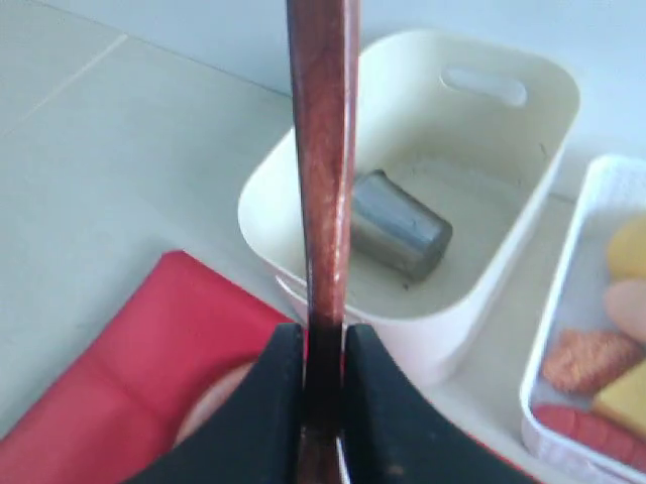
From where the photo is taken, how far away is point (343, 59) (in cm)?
7.2

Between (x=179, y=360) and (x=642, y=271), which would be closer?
(x=642, y=271)

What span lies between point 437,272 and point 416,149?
14.1 cm

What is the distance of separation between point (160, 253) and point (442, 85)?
0.34 m

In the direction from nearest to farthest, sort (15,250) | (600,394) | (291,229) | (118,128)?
(600,394) < (291,229) < (15,250) < (118,128)

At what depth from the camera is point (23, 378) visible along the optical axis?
18.93 inches

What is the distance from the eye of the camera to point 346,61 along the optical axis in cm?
7.2

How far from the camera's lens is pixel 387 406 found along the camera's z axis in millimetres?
81

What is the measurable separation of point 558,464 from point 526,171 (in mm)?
242

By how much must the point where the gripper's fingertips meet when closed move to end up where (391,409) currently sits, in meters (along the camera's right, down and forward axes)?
(0.010, -0.004, -0.041)

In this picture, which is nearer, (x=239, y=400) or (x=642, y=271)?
(x=239, y=400)

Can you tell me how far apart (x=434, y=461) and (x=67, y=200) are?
0.65 m

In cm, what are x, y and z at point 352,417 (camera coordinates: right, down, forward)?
(0.6, 3.8, 9.7)

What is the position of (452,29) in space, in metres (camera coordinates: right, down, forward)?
(0.110, -0.160, 0.416)

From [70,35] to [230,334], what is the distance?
0.68 m

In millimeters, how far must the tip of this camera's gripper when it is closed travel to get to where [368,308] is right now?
326

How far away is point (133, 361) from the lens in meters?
0.45

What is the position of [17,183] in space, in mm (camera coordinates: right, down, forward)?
(-396, -52, 656)

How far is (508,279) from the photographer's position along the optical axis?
1.420ft

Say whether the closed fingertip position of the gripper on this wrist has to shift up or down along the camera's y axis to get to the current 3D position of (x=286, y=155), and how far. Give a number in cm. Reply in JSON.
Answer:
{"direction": "up", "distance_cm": 8.6}

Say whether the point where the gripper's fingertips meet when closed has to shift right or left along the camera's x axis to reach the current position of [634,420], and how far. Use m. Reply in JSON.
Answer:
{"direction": "right", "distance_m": 0.201}

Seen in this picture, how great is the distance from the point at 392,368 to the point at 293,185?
0.32m

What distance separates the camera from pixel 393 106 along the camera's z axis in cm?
47.2

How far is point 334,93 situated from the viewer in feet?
0.24

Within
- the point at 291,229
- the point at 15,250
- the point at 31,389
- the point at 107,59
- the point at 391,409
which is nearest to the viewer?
the point at 391,409

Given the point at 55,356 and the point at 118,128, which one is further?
the point at 118,128

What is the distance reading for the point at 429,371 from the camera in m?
0.36
